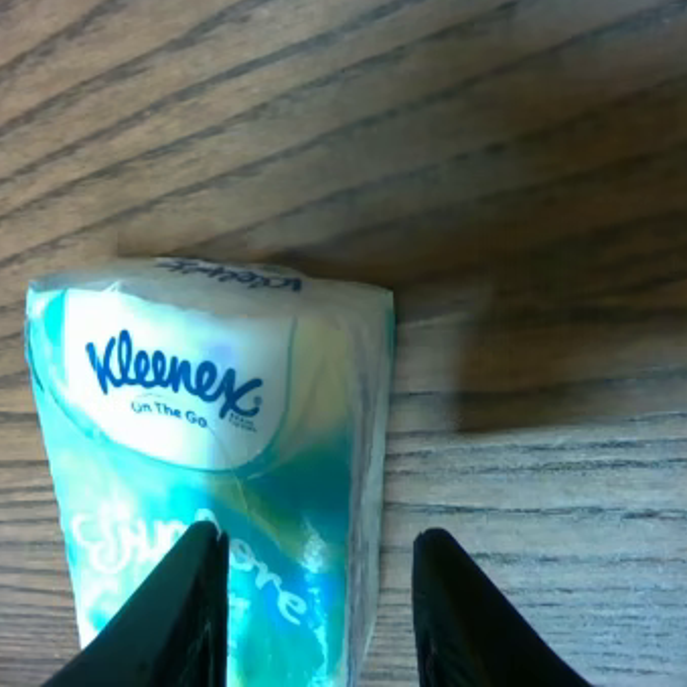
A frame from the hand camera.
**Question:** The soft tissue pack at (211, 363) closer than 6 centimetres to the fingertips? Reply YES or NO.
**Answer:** YES

